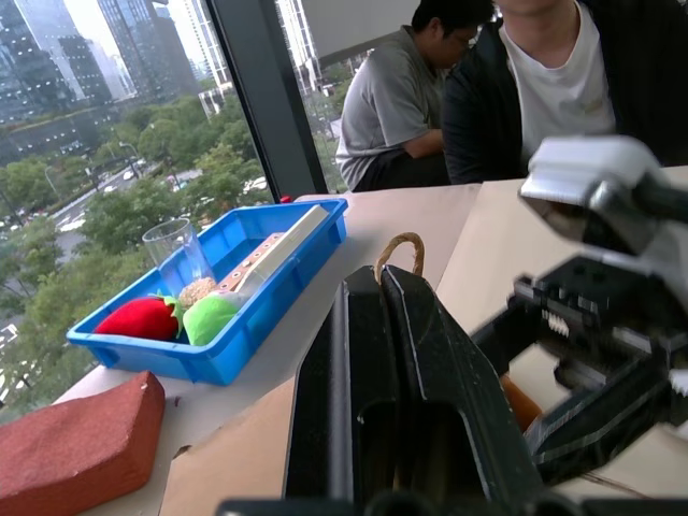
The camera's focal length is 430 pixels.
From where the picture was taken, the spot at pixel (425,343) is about 6.7 cm away.
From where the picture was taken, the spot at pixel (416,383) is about 6.2 cm away.
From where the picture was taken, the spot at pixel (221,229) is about 71.6 cm away.
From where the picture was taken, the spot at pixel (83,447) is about 35.2 cm away.
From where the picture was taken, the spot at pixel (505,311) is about 19.6 cm away.
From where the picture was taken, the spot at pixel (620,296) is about 15.8 cm away.
